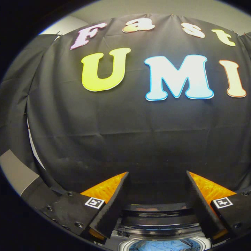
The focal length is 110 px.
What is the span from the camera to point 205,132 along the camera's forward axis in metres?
0.485

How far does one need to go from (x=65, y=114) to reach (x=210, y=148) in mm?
897

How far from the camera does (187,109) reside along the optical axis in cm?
49.5

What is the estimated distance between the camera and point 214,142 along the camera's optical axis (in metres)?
0.475

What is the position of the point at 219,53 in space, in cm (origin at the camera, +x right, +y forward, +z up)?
(51.3, 38.0, 54.0)

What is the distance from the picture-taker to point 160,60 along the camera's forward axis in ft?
1.619

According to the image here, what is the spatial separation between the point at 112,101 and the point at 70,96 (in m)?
0.293

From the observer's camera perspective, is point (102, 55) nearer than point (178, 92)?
No

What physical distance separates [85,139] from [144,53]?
2.162 feet

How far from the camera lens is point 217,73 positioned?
41.3 centimetres

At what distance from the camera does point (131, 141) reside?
607 millimetres

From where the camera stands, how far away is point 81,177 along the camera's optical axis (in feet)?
2.364

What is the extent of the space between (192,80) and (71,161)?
0.929 meters

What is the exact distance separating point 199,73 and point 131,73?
0.362m

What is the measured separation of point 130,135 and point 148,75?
37.3 centimetres

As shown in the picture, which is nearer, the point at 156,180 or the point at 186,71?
the point at 186,71

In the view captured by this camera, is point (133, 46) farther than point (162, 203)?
No

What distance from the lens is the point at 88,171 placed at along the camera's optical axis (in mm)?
707

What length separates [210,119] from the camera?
0.467 metres

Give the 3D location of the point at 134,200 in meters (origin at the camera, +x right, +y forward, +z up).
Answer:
(0.020, 0.677, -0.633)

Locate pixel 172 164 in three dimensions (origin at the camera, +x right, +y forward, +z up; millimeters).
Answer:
(253, 562, -252)
